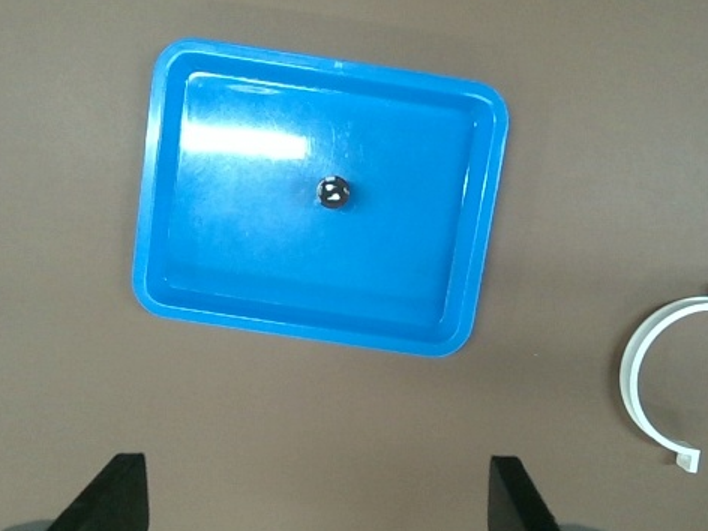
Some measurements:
- Estimate the true distance between the spot at pixel 263,453 and the spot at pixel 540,485. Reply in plain English.
- It comes to 29.8cm.
- Estimate the camera's range to the spot at pixel 212,161. Reply in plain English.
- About 57.2cm.
- Find a blue tray and give the pixel.
- 468,321
